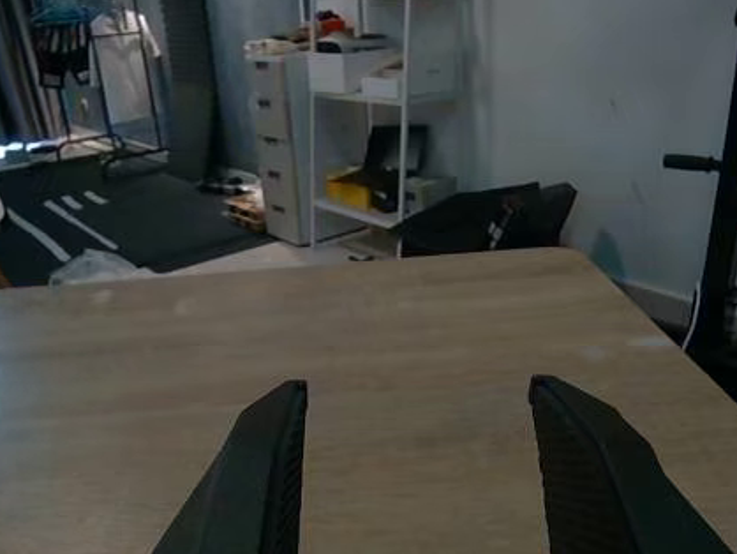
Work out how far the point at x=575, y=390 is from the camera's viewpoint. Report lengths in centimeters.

about 10.2 centimeters

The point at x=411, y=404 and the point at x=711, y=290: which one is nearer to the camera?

the point at x=411, y=404

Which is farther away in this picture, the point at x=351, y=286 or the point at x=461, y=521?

the point at x=351, y=286

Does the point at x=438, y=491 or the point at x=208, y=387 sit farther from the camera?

the point at x=208, y=387

